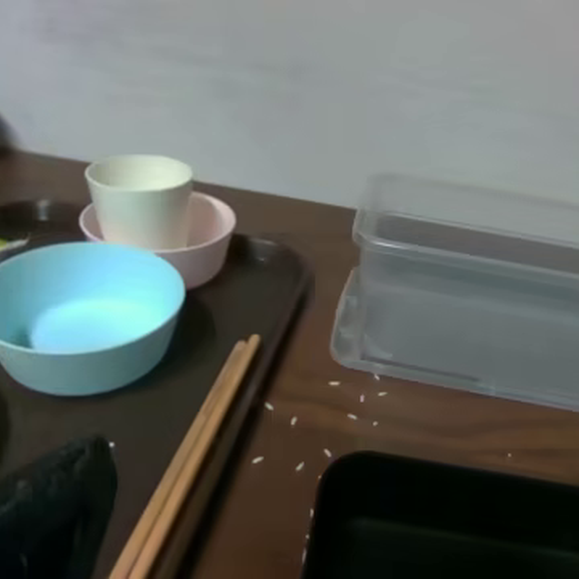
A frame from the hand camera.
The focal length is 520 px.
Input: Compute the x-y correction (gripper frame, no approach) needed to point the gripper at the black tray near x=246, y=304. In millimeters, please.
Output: left by 94mm, down by 114mm
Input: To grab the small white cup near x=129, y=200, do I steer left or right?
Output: left
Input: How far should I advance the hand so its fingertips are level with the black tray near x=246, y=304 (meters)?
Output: 0.301m
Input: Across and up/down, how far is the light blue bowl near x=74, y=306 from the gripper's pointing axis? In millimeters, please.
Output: left by 200mm, down by 90mm
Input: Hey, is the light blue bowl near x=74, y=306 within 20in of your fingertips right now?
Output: yes
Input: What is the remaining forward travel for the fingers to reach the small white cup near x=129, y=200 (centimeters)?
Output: 28.5cm
